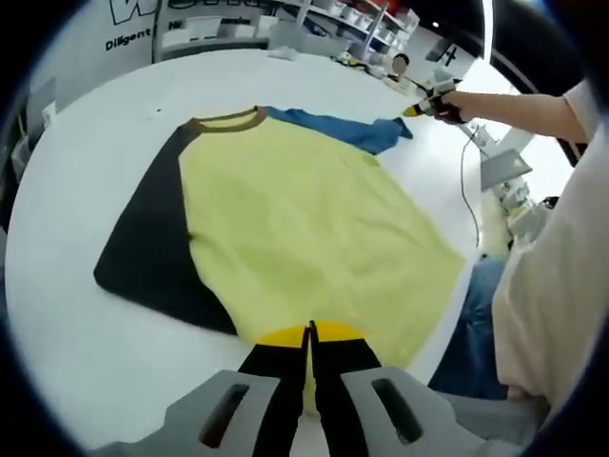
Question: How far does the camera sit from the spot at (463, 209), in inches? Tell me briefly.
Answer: Seen from the camera, the spot at (463, 209) lies at a depth of 14.6 in.

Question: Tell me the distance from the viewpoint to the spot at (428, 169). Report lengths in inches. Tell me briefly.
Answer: The range from the camera to the spot at (428, 169) is 15.9 in.

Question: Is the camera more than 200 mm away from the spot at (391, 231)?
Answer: yep

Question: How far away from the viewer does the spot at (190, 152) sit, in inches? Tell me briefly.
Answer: Measured from the camera, the spot at (190, 152) is 8.6 in away.

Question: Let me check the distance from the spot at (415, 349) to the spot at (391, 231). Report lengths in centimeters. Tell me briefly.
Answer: The spot at (391, 231) lies at a distance from the spot at (415, 349) of about 15.2 cm.

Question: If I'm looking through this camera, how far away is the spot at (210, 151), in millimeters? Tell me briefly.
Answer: From the lens, the spot at (210, 151) is about 229 mm away.

